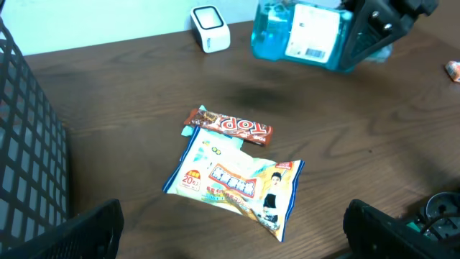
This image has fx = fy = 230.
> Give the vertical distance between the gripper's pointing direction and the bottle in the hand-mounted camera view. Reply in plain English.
Estimate: 2.3 in up.
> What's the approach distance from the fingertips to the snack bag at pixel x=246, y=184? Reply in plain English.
I'd say 9.7 in.
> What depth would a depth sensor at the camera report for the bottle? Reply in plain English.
About 10.4 in.
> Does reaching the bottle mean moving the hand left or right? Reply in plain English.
right
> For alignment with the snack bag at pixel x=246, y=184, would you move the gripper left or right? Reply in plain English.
Should be right.
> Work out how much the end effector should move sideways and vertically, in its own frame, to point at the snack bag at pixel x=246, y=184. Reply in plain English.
It's 1.0 in right and 7.4 in down.
